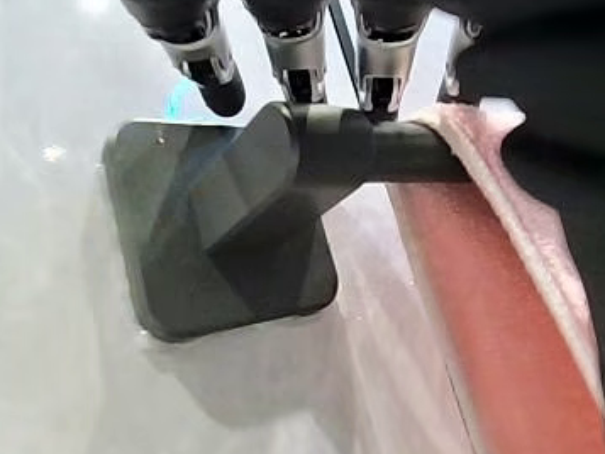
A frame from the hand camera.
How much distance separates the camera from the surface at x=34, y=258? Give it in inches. 6.2 in.
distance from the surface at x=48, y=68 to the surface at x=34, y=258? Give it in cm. roughly 6.3 cm
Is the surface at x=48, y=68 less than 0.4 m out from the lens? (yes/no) Yes.
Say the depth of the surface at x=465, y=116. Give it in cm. The surface at x=465, y=116 sits about 14.0 cm away.
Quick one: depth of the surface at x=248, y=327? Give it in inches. Roughly 7.0 in.
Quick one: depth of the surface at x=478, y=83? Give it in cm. It's roughly 6.5 cm from the lens.
